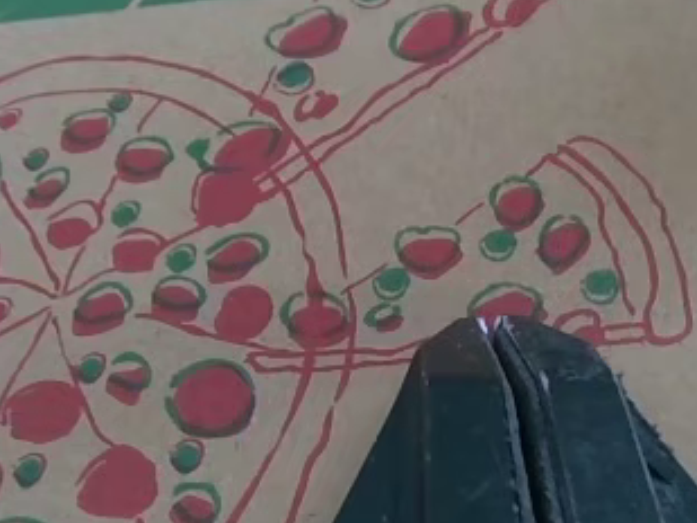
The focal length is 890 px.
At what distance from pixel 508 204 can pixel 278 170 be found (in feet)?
0.111

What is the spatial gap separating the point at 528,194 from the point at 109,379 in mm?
59

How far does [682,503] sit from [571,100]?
7.3 centimetres

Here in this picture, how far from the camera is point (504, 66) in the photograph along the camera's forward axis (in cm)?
13.1

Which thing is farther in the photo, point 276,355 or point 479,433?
point 276,355

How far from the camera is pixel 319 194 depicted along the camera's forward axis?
0.411 ft

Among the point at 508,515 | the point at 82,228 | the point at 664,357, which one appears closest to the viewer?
the point at 508,515

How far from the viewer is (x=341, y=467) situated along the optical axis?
10.1 cm

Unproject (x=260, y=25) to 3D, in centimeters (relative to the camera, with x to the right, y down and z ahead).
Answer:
(-1.4, -3.8, 14.7)

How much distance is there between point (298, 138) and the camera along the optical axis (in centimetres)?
13.2

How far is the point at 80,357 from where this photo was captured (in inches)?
4.64

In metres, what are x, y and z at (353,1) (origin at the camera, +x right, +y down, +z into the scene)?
(0.001, -0.042, 0.145)

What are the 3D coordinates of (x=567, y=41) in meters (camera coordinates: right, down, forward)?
(0.033, -0.033, 0.131)

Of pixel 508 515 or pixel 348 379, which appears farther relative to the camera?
pixel 348 379

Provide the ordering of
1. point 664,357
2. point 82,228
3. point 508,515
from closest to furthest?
point 508,515
point 664,357
point 82,228

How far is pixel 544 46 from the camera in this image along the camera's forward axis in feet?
0.431

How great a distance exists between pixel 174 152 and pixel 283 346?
0.040 m

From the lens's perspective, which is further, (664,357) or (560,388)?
(664,357)

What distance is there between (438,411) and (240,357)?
45 mm

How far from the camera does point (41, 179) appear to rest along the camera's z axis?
0.139 meters

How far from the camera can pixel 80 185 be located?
13.6 cm

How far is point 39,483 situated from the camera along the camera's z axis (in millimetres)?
108
